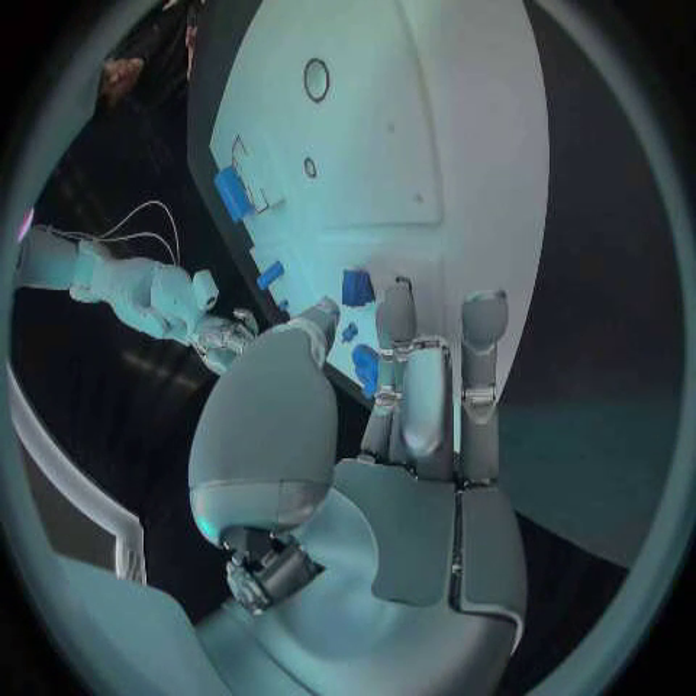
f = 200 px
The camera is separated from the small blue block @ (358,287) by 147 millimetres.
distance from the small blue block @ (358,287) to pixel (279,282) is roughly 202 millimetres
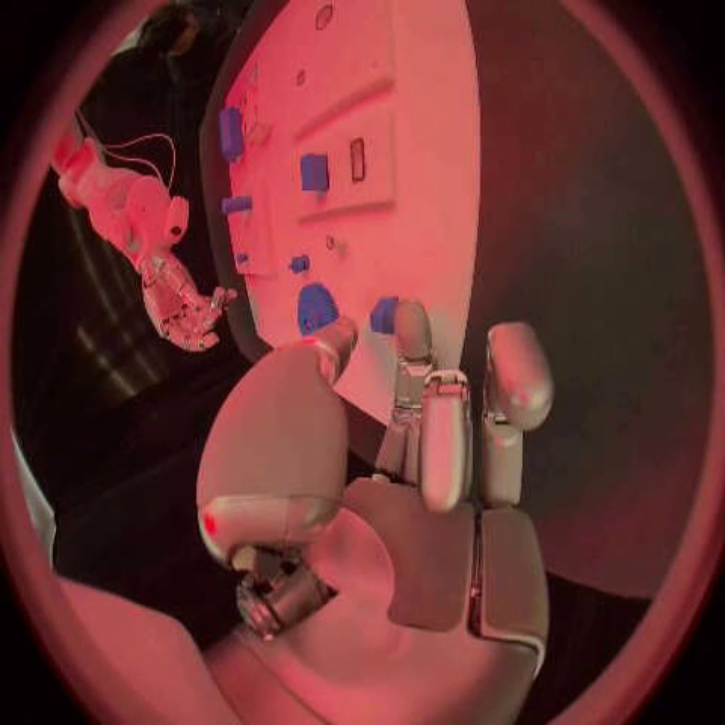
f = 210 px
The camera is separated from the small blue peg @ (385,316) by 142 millimetres.
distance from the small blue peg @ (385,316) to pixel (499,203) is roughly 92 millimetres
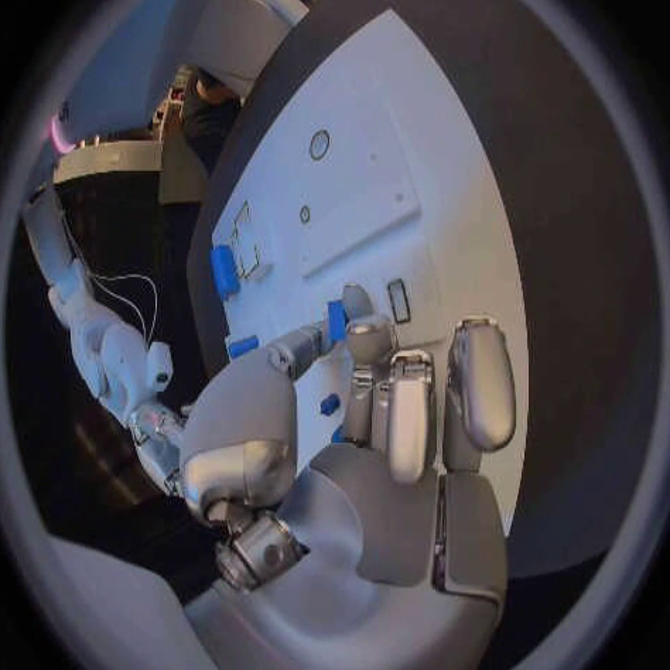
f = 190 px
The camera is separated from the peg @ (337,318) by 141 millimetres.
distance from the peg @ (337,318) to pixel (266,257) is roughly 111 millimetres
